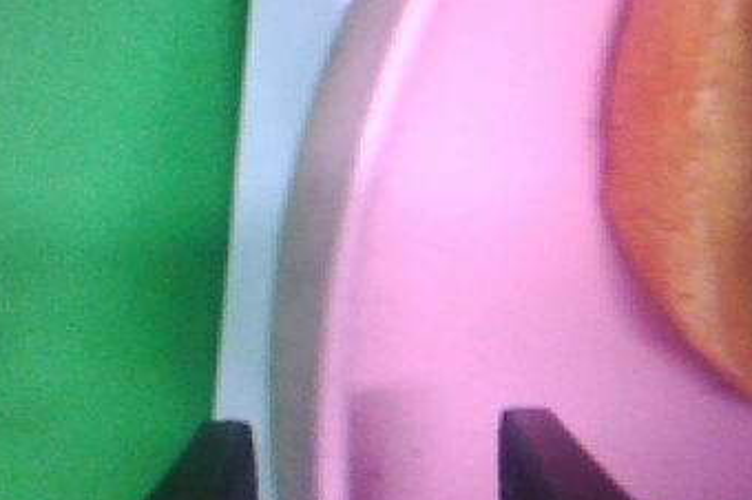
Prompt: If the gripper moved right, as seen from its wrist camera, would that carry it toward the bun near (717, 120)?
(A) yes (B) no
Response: (A) yes

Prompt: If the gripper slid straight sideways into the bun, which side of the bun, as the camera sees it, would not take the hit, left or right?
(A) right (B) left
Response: (A) right

